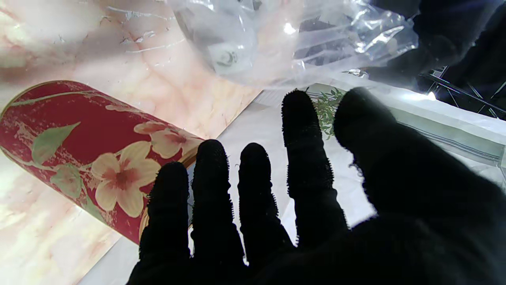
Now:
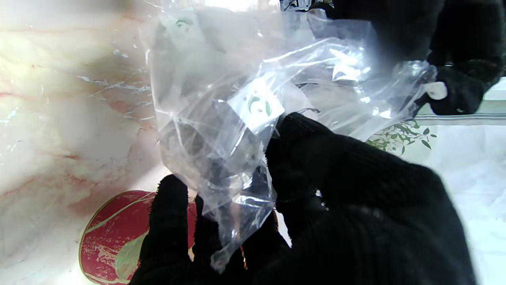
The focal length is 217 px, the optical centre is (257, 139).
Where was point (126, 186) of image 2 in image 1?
[72, 75]
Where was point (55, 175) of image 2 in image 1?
out of view
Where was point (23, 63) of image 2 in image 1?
out of view
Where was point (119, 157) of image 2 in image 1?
[71, 39]
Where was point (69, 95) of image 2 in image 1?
out of view
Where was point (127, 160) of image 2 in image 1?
[79, 47]
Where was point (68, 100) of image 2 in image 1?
out of view
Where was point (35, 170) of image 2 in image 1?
out of view
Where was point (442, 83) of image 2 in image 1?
moved
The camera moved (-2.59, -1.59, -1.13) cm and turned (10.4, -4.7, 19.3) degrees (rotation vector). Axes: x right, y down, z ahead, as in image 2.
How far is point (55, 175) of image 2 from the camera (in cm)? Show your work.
In image 1: out of view, so can't triangulate
Depth by eye ≈ 19.3 cm
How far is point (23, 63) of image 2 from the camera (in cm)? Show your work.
In image 1: out of view, so can't triangulate
Depth by eye ≈ 17.2 cm
